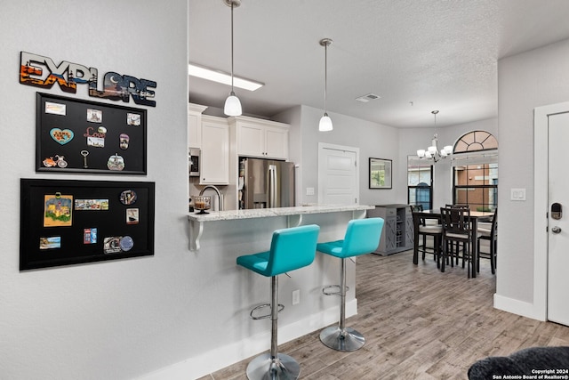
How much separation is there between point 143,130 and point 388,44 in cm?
243

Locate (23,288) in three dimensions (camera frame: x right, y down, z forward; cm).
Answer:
(-134, 51, 143)

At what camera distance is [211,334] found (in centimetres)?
201

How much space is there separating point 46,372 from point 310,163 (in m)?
4.07

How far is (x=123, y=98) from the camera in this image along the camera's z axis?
5.53 feet

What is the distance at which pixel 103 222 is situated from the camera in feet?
5.37

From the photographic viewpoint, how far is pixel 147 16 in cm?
177

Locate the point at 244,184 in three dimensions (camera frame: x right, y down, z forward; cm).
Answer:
(-62, -8, 435)

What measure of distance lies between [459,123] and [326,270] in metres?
5.20

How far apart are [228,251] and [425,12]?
249 cm

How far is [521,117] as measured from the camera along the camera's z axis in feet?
9.57

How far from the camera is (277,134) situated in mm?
4828

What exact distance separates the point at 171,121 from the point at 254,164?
257 cm

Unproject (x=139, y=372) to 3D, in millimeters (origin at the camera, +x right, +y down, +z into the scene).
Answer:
(-910, 1141, 1743)

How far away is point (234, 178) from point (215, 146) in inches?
22.7

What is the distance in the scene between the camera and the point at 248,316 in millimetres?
2199

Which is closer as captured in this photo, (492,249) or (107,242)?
(107,242)

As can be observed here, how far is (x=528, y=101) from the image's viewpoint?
286 centimetres

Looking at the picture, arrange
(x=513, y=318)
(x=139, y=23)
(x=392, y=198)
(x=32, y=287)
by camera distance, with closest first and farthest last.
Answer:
(x=32, y=287)
(x=139, y=23)
(x=513, y=318)
(x=392, y=198)

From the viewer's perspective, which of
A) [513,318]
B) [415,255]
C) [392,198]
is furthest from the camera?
[392,198]

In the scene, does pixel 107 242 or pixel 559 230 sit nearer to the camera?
pixel 107 242

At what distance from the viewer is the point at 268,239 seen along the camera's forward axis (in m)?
2.34
